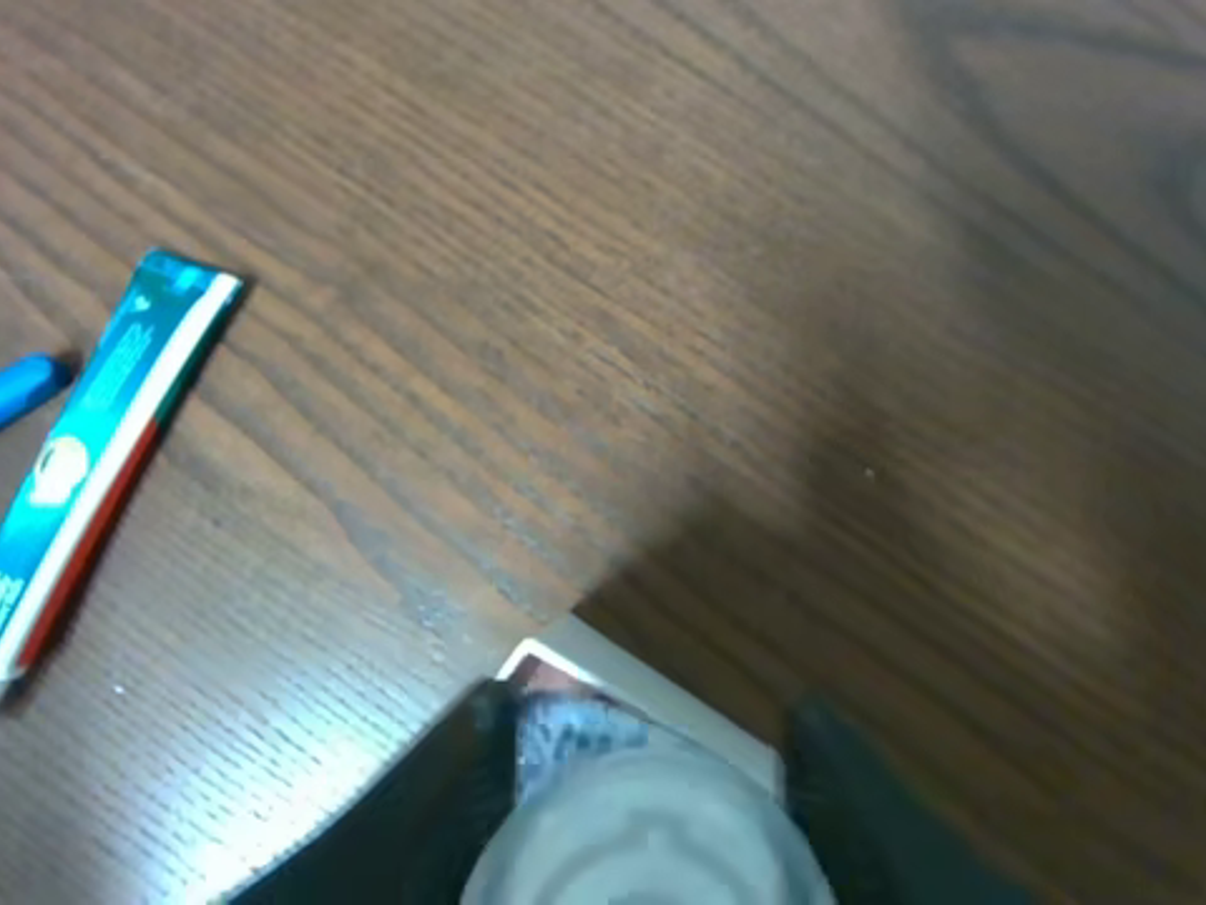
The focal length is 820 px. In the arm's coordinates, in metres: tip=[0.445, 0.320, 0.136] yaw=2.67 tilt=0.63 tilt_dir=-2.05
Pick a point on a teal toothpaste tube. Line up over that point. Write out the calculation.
Teal toothpaste tube: pixel (182, 292)
Going straight down, the gripper lands at: (637, 673)
Error right in the picture ≈ -0.137 m
Error up in the picture ≈ 0.108 m
Picture right, in the arm's axes = (cos(yaw), sin(yaw)) = (cos(2.67), sin(2.67)) = (-0.891, 0.454)
Picture up, in the arm's axes = (-sin(yaw), cos(yaw)) = (-0.454, -0.891)
Move = error right × picture right + error up × picture up = -0.137 × (-0.891, 0.454) + 0.108 × (-0.454, -0.891) = (0.073, -0.158) m
Goal = tip + move = (0.445, 0.320) + (0.073, -0.158) = (0.518, 0.162) m
Distance to move = √(0.073² + (-0.158)²) = 0.174 m
Lined up already (within 0.02 m)? 0.174 ≥ 0.02, so no
